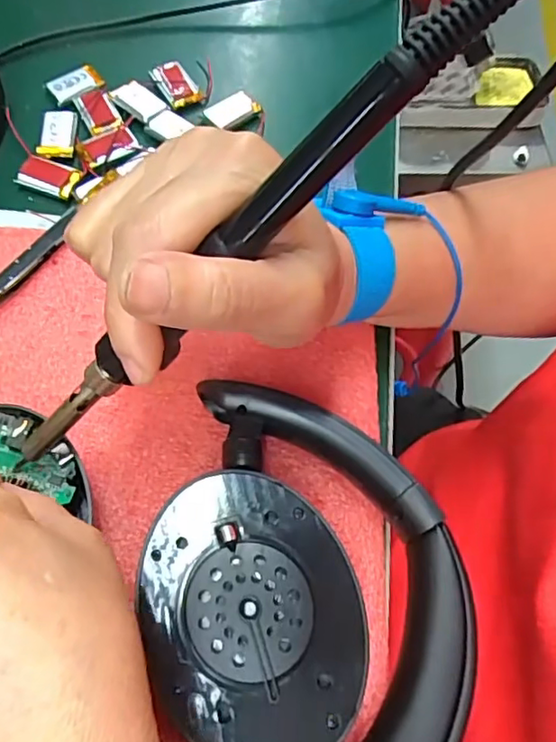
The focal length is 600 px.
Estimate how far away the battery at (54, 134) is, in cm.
33.0
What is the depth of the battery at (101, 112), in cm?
33.9
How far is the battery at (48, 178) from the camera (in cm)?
31.8
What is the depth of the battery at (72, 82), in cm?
35.2
